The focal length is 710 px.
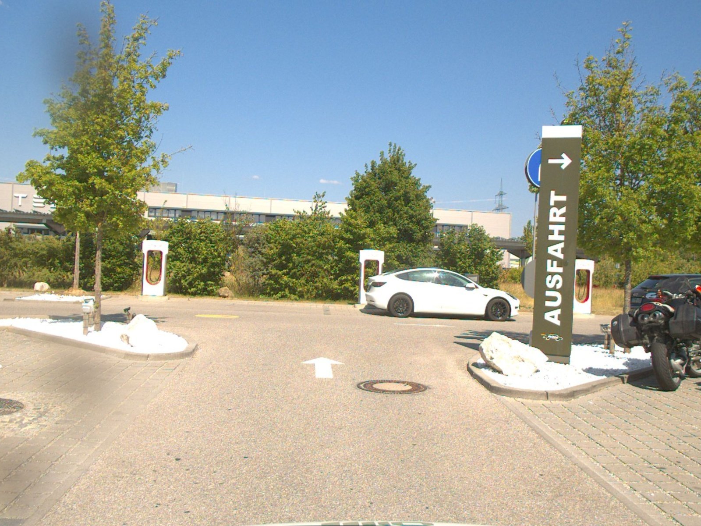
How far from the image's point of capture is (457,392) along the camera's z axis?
7.61 meters

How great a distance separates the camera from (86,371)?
8373mm

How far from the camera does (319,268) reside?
2521 centimetres

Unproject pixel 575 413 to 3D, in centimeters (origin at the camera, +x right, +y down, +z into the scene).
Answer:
(219, 140, 693)

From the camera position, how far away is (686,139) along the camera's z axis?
10.4 meters

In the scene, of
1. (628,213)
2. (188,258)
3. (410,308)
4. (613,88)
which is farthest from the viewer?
(188,258)

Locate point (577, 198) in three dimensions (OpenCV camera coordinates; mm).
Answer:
(2985, -813, 9369)

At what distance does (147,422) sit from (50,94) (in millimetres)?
6035

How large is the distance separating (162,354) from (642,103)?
326 inches

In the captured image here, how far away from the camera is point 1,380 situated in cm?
772

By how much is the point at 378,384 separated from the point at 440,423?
5.97 ft

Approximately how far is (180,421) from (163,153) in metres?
6.06

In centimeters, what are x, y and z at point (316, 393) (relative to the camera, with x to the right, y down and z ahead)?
(-36, 132, 751)

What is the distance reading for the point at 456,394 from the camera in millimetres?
7515

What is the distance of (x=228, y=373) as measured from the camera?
8.47m

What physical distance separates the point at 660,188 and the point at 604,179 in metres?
0.78

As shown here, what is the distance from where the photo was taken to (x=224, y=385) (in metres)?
7.80

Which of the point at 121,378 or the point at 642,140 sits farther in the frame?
the point at 642,140

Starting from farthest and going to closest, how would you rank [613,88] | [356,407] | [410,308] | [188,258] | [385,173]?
[385,173]
[188,258]
[410,308]
[613,88]
[356,407]

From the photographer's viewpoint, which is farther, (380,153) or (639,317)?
(380,153)

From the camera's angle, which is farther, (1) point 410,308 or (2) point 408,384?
(1) point 410,308

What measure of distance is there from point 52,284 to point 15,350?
17.2m

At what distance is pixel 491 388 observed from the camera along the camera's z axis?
25.7 feet
